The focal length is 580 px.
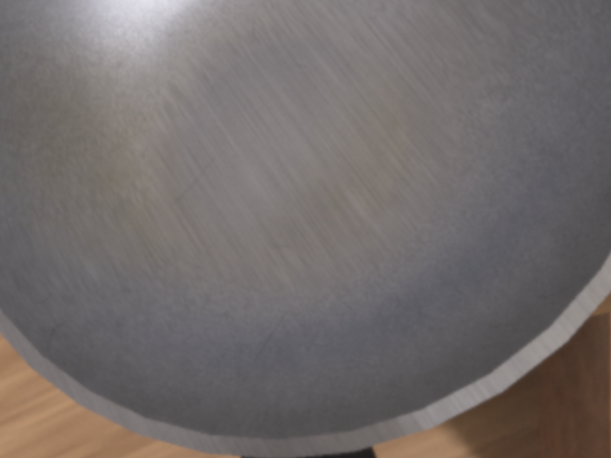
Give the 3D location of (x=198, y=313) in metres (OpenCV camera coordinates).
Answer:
(-0.025, 0.020, 0.131)

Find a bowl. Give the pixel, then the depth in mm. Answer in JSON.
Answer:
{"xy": [310, 112], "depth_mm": 146}

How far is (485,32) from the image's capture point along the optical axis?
135 millimetres

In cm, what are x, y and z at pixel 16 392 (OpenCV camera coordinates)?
(-7.6, 4.3, 14.5)

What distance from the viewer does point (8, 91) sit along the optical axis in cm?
12.9

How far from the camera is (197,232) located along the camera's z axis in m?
0.143

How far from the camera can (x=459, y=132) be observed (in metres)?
0.138

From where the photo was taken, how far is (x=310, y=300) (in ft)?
0.438

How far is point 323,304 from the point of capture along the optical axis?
0.433 feet

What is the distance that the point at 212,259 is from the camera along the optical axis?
141 millimetres

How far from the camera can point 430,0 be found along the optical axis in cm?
14.2
